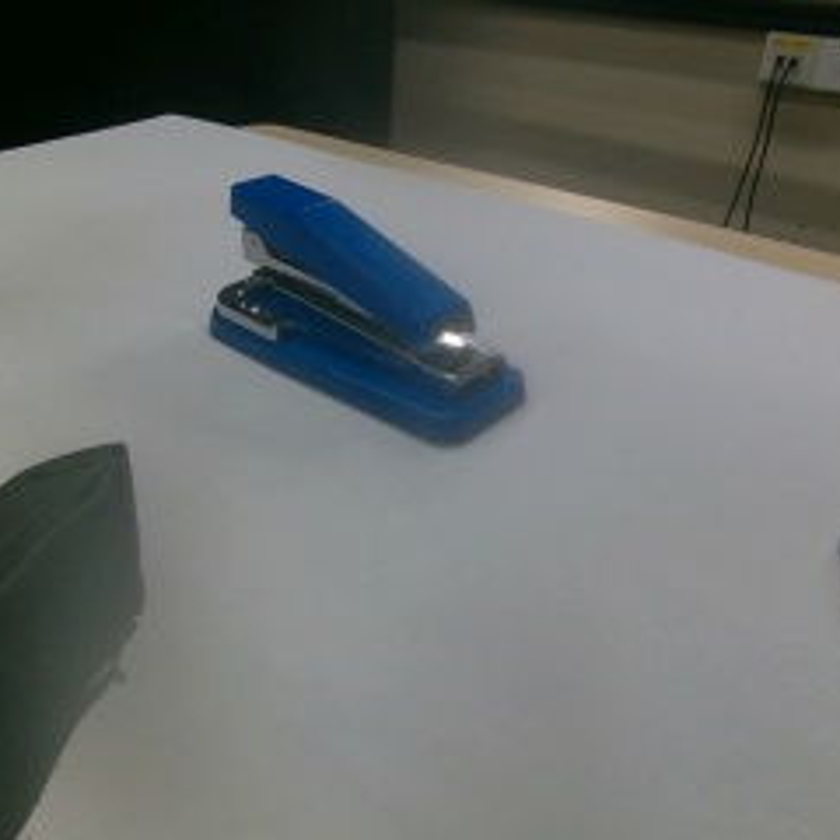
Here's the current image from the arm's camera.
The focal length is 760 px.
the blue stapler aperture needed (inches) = 2.2
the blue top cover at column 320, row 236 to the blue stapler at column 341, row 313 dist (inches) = 1.1
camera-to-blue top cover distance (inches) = 10.8
